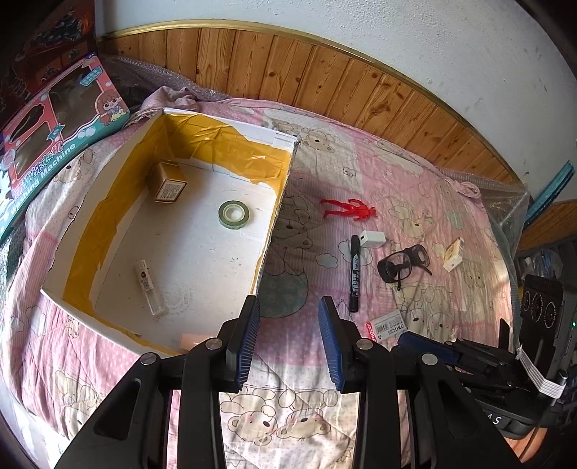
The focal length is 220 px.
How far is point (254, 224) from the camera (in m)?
0.349
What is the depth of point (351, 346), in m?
0.079
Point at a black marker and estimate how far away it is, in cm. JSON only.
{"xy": [354, 274], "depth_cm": 34.6}
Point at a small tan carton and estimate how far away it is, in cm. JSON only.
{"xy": [168, 180], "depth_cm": 27.9}
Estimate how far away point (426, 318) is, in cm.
35.6
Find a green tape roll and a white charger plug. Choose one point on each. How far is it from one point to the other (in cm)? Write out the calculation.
Green tape roll: pixel (233, 215), depth: about 34.4 cm
White charger plug: pixel (373, 237), depth: about 37.1 cm
Gap across the image: about 24.0 cm
Depth gap = 37.1 - 34.4 = 2.7 cm
Straight-line distance = sqrt(gap across the image^2 + depth gap^2) = sqrt(24.0^2 + 2.7^2) = 24.2 cm
